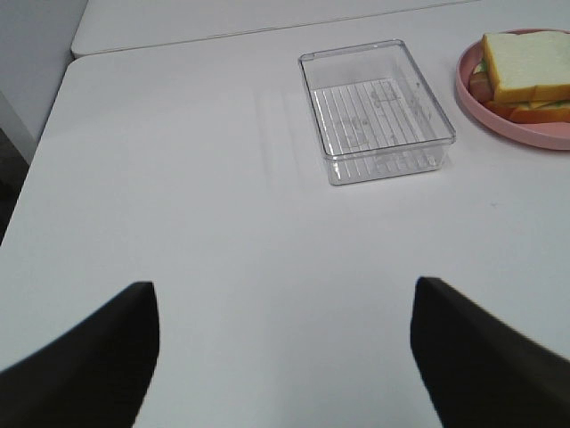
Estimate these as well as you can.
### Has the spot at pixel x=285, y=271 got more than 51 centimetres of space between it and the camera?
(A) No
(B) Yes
(A) No

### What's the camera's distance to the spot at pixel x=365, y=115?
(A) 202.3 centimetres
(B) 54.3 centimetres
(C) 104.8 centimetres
(B) 54.3 centimetres

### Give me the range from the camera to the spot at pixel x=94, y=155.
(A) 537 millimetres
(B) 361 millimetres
(A) 537 millimetres

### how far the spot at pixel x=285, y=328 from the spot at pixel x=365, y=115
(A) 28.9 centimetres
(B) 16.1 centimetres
(A) 28.9 centimetres

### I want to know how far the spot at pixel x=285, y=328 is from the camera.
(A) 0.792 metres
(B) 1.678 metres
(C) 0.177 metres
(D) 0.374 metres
(D) 0.374 metres

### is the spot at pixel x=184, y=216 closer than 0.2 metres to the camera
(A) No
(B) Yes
(A) No

